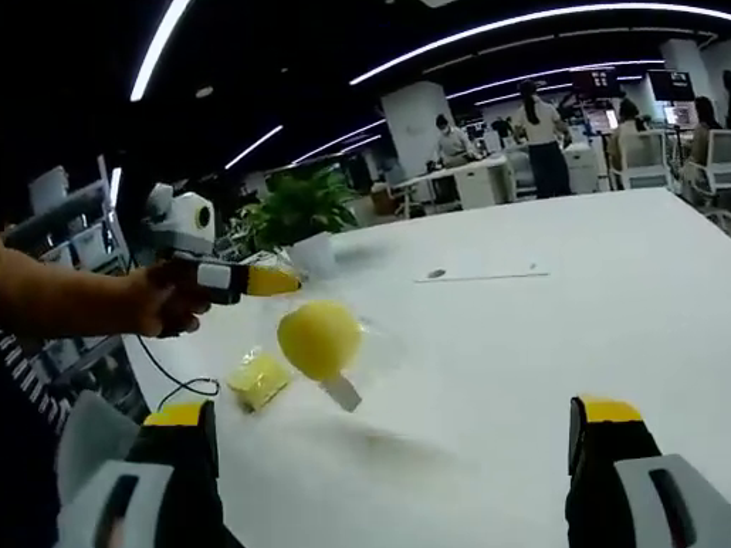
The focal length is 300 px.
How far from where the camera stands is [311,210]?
0.866 m

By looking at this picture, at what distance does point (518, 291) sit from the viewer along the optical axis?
449 millimetres

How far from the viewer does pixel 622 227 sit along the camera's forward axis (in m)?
0.491

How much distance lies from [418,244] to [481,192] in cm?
240.7

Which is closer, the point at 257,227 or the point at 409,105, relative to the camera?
the point at 257,227

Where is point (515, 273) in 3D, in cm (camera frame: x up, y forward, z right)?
(0.1, 51.1, 28.1)

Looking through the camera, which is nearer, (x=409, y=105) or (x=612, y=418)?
(x=612, y=418)

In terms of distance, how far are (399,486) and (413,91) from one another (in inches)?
228.24

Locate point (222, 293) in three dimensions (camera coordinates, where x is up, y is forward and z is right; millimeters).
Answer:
(-19, 268, -140)

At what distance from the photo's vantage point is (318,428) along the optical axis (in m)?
0.330

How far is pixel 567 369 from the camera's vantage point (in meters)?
0.263

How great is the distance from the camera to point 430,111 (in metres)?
4.775

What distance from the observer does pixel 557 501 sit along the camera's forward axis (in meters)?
0.143

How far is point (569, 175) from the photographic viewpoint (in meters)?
2.310

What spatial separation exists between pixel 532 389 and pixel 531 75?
620.5 cm

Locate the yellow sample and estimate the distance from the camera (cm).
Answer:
[317,338], 26.2 cm

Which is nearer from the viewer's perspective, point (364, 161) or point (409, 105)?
point (409, 105)

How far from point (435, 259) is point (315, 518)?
0.629 m
